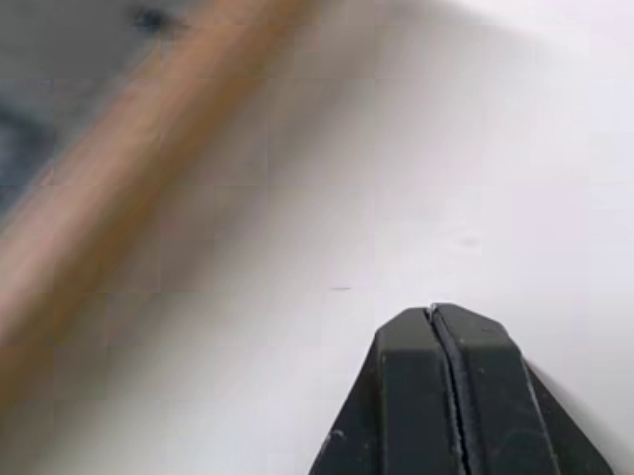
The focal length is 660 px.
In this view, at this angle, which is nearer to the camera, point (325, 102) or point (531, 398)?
point (531, 398)

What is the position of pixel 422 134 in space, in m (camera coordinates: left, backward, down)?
(-0.018, -0.115, -0.018)

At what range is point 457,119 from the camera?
0.115m

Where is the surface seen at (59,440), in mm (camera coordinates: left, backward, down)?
(41, -106, 32)

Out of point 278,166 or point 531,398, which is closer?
point 531,398

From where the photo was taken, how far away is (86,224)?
92mm

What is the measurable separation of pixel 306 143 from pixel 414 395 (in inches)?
2.45

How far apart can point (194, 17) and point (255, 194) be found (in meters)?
0.033

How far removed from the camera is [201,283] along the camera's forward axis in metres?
0.113

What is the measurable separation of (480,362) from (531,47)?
7.1 centimetres

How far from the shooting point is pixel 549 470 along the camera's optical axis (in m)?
0.059

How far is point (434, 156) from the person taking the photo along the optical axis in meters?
0.113

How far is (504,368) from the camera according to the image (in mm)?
69

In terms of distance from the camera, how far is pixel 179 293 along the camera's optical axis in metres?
0.113

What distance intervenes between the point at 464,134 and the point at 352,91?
2.2 centimetres

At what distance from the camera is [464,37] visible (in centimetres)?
12.2

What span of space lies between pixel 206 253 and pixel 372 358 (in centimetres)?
4.7

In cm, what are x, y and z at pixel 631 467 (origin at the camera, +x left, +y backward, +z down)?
(-4.3, -8.6, 3.1)

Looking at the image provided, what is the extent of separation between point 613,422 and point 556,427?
1.13 inches

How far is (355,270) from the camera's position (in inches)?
4.22
